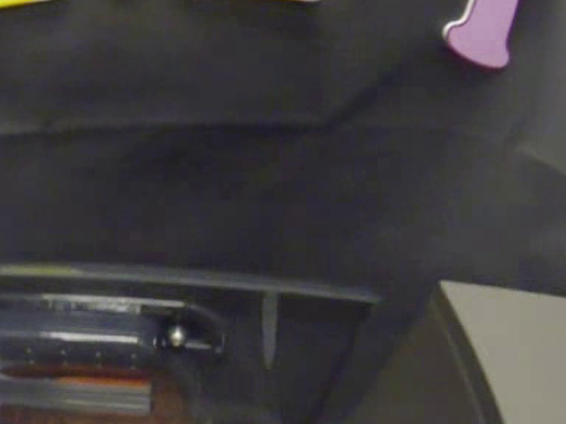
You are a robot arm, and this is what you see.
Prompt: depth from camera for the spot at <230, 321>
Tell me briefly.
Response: Along the camera's viewing axis, the spot at <230, 321> is 0.232 m out.

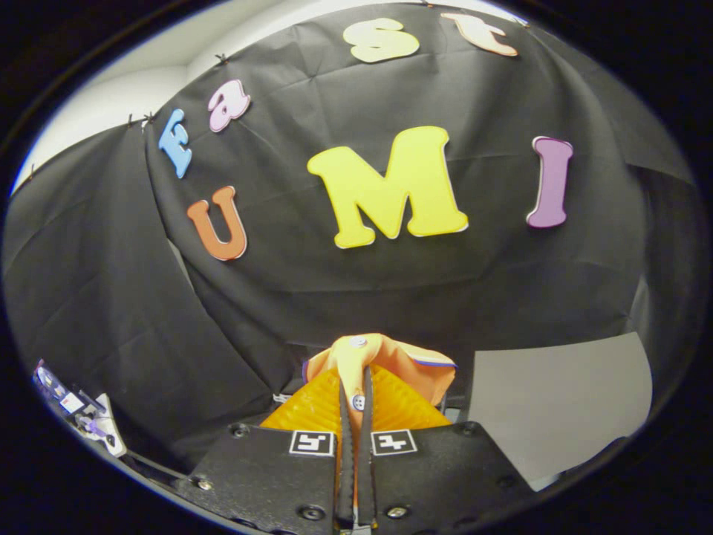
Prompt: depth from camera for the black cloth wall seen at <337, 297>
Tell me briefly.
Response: Along the camera's viewing axis, the black cloth wall seen at <337, 297> is 0.786 m out.

